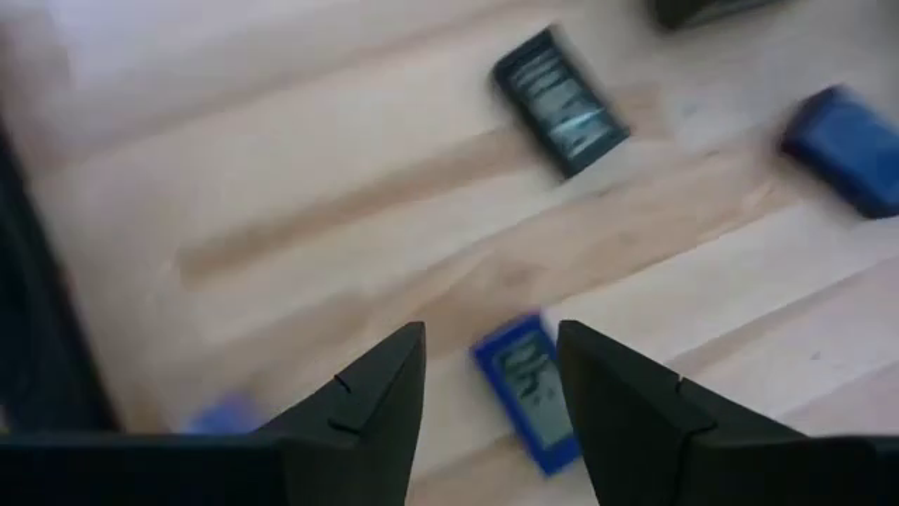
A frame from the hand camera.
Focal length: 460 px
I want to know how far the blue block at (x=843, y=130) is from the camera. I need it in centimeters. 20.9
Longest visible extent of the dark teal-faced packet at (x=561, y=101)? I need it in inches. 2.4
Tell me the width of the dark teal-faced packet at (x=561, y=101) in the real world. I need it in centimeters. 3.3
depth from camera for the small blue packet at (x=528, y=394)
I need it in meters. 0.194
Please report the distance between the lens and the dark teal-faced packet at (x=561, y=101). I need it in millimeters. 200
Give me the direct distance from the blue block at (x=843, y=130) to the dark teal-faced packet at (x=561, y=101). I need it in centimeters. 13.4
